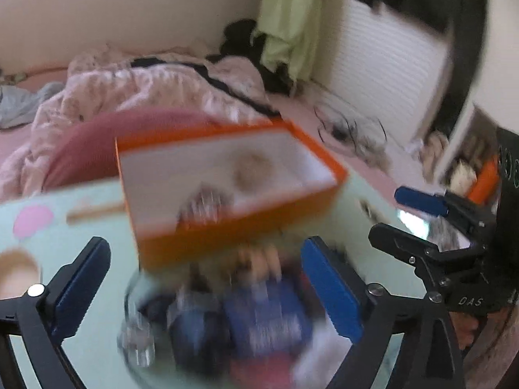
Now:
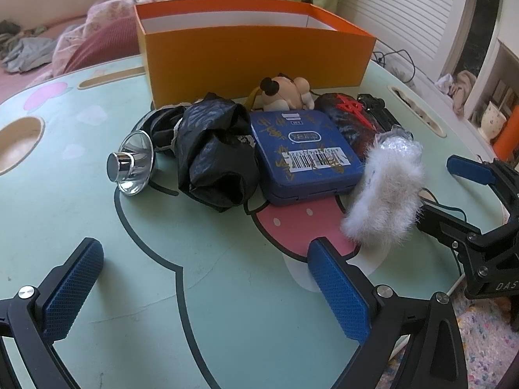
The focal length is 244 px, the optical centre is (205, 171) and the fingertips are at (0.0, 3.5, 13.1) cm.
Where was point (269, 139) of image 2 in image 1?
[240, 323]
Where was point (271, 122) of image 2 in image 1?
[242, 303]
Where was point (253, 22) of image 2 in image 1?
[232, 150]
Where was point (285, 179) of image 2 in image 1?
[249, 355]
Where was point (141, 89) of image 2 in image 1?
[126, 233]
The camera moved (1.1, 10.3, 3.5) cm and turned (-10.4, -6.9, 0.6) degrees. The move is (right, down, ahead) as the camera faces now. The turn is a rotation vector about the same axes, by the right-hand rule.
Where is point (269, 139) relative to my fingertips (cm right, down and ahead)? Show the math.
Match in image 1: (240, 323)
Lens distortion: too large to triangulate
Depth ≈ 13.7 cm
Right of the camera = (x − centre x) × depth ÷ focal length = (269 − 205) × 13.7 ÷ 244 = 3.6 cm
Down from the camera = (y − centre y) × depth ÷ focal length = (139 − 171) × 13.7 ÷ 244 = -1.8 cm
From the fingertips = (right, down, depth) − fingertips = (3.6, -1.8, 13.7) − (0.0, 3.5, 13.1) = (3.6, -5.3, 0.6) cm
Would the fingertips close on that exact spot? no
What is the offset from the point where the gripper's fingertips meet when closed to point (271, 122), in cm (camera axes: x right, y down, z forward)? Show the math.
Match in image 1: (242, 303)
Lens distortion: too large to triangulate
Depth ≈ 14.7 cm
Right of the camera ≈ 4.1 cm
Down from the camera ≈ -3.1 cm
From the fingertips = (right, down, depth) − fingertips = (4.1, -3.1, 14.7) − (0.0, 3.5, 13.1) = (4.1, -6.6, 1.6) cm
Would the fingertips close on that exact spot? no
